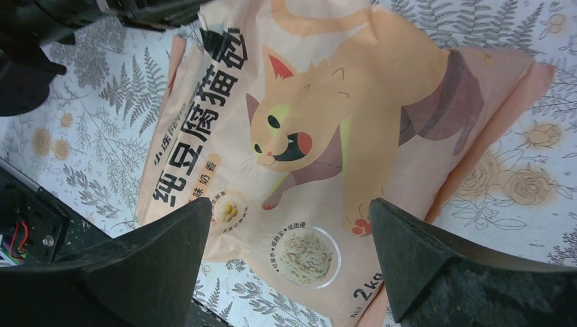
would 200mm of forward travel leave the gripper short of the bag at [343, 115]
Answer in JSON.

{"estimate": false}

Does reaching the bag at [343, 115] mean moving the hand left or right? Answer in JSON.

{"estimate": "right"}

